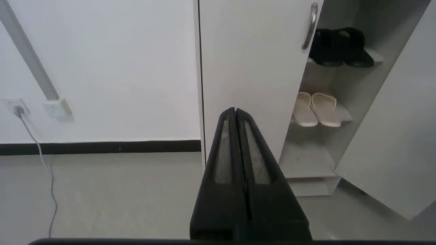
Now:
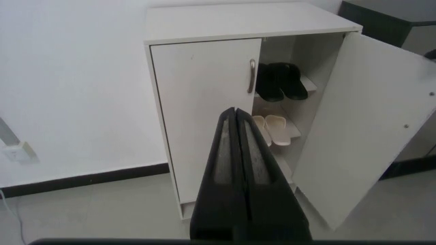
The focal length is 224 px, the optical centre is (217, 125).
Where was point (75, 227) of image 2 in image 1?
[101, 191]
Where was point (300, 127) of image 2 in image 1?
[353, 110]
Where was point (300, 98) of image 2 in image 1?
[362, 65]
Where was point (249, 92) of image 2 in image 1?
[304, 49]
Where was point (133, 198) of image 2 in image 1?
[159, 171]
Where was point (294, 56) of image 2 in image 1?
[355, 26]
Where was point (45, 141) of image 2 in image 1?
[81, 99]
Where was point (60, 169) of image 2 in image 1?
[93, 132]
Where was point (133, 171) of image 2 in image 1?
[162, 144]
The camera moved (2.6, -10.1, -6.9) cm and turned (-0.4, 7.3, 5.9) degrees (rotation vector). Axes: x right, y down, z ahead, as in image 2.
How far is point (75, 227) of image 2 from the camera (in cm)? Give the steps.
In image 1: (101, 191)
Lens distortion: small
Without the rotation = (101, 191) rotated by (0.4, -7.3, -5.9) degrees = (71, 208)
Shift in y = 208 - 227 = -19 px
Pixels from centre = 208 - 125 = 83 px
Depth = (focal length * move down - pixels from centre * move ahead) / shift = (224 * (-10.1) - 83 * (-6.9)) / (-19) = (-2262.4 - (-572.7)) / (-19) = -1689.7 / (-19) = 88.9 cm
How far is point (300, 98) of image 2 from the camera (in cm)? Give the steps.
In image 1: (362, 65)
Lens distortion: small
Without the rotation = (362, 65) rotated by (0.4, -7.3, -5.9) degrees = (318, 55)
Shift in y = 55 - 98 = -43 px
Pixels from centre = 55 - 125 = -70 px
Depth = (focal length * move down - pixels from centre * move ahead) / shift = (224 * (-10.1) - (-70) * (-6.9)) / (-43) = (-2262.4 - 483) / (-43) = -2745.4 / (-43) = 63.8 cm
